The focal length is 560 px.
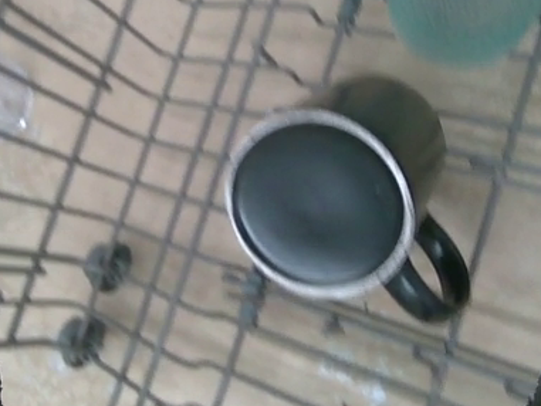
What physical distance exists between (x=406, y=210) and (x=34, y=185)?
0.325 m

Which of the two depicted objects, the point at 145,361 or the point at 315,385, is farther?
the point at 145,361

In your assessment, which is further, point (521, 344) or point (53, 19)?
point (53, 19)

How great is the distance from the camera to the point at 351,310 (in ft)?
1.096

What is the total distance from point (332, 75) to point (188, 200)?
0.409ft

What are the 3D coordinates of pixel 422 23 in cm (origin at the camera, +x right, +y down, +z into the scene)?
(7.1, -8.5, 26.3)

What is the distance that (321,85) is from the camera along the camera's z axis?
0.367m

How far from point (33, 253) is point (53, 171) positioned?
4.96 inches

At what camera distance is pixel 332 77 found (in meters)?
0.366

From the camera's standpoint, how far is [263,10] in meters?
0.392

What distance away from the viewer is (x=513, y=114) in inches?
12.79

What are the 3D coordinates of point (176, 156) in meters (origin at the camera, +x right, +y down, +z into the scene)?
(-0.066, -0.033, 0.395)

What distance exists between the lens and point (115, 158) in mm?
412

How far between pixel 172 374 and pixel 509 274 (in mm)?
215

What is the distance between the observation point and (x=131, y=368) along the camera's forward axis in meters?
0.375

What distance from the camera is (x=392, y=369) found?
1.051 ft

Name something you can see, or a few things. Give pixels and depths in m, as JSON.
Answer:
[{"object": "black mug", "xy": [335, 200], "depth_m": 0.221}]

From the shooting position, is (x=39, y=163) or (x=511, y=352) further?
(x=39, y=163)
